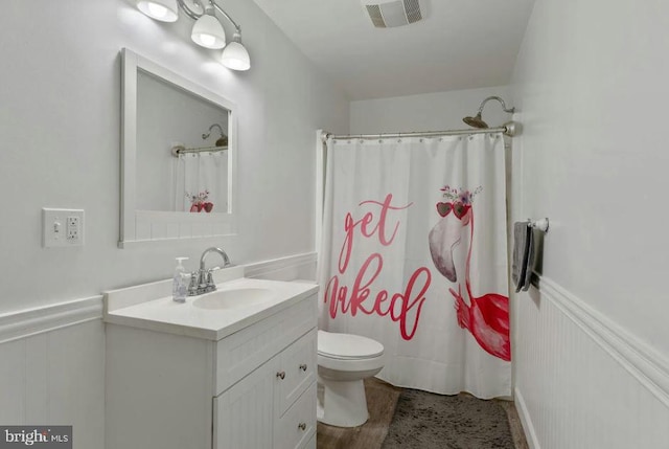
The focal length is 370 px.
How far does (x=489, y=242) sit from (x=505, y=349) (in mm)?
699

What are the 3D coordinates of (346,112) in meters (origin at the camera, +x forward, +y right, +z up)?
(3.52, 0.11, 1.07)

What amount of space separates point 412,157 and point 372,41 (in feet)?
2.64

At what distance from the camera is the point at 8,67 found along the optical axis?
97cm

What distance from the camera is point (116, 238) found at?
1.27 meters

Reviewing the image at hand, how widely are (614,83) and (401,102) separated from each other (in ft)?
8.57

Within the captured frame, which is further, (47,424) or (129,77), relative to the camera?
(129,77)

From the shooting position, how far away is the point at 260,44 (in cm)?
209

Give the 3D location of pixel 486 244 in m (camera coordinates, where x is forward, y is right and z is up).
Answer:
(2.47, 1.02, -0.13)

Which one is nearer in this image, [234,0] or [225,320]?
[225,320]

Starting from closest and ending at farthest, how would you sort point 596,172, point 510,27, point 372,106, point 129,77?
point 596,172 < point 129,77 < point 510,27 < point 372,106

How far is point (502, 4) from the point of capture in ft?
6.40

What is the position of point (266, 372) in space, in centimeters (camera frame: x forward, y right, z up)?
(132, -24, -53)

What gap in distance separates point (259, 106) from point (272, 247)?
0.82m

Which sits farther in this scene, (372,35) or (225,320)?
(372,35)

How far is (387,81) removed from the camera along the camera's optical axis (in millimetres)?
3035

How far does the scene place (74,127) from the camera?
3.70ft

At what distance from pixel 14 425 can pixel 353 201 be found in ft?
7.00

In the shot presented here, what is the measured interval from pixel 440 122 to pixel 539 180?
1677mm

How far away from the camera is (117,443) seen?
121 centimetres

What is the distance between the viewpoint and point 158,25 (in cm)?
141

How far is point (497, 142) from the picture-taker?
2473 mm

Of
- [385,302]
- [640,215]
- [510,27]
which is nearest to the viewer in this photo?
[640,215]
